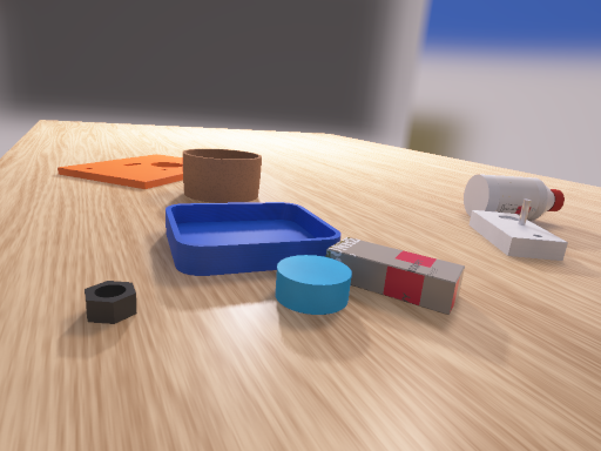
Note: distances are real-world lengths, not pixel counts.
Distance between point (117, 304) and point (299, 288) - 10.4 cm
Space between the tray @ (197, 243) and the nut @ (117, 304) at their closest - 5.1 cm
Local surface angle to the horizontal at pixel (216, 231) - 0 degrees
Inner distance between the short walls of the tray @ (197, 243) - 12.6 cm
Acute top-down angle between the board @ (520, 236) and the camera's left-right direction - 88 degrees
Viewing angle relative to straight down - 73 degrees
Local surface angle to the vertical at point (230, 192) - 4 degrees
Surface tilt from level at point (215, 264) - 90 degrees
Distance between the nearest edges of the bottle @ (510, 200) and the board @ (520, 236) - 1.5 cm
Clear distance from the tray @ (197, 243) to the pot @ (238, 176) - 8.4 cm
